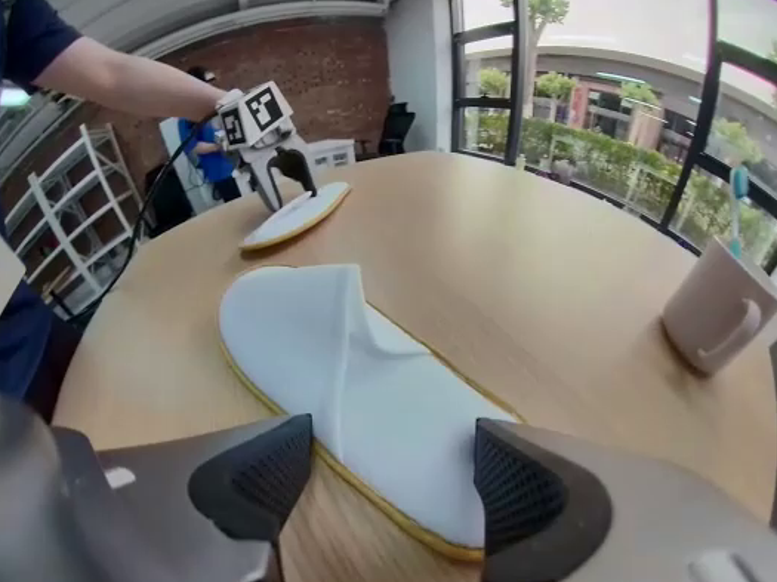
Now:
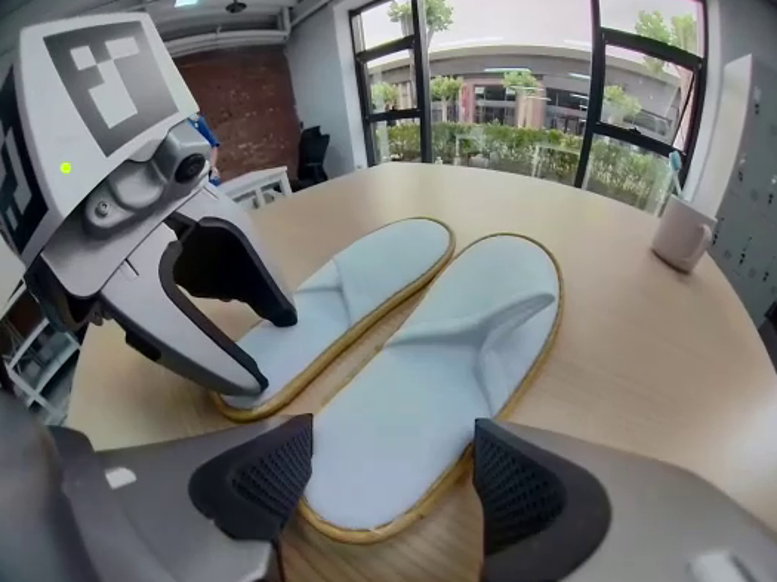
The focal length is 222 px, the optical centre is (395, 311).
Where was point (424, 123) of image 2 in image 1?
[513, 116]
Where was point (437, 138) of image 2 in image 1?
[531, 134]
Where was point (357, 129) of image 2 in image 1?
[445, 111]
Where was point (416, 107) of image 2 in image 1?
[509, 98]
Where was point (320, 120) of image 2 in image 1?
[409, 97]
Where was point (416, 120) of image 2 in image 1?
[508, 112]
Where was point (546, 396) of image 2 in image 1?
[226, 396]
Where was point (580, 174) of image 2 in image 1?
[672, 208]
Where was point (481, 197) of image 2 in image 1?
[454, 199]
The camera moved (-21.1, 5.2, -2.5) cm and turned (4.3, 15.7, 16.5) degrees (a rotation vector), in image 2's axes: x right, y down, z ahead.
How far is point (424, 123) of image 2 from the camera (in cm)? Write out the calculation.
Match in image 1: (513, 116)
Lens distortion: too large to triangulate
Estimated depth ≈ 200.5 cm
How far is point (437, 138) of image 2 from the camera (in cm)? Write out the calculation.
Match in image 1: (531, 134)
Lens distortion: too large to triangulate
Estimated depth ≈ 212.9 cm
